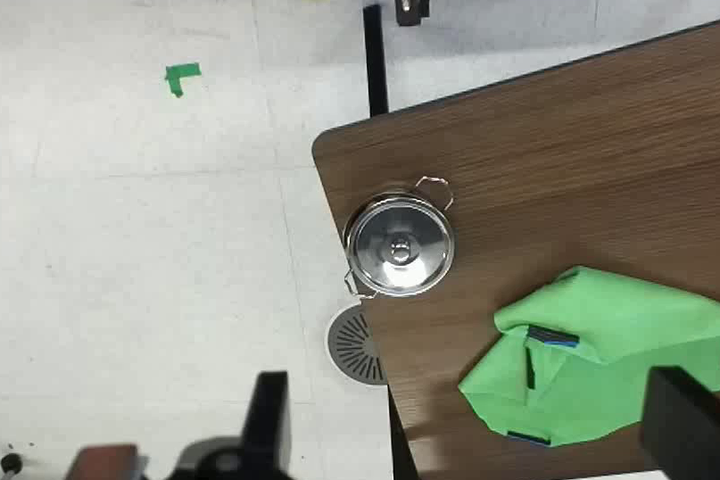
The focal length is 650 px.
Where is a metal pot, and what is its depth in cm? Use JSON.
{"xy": [400, 234], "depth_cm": 61.7}
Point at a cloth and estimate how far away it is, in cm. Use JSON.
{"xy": [550, 388], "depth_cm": 70.7}
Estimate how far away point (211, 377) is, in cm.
179.2
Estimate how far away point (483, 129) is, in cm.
58.5
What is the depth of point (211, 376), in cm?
178.8
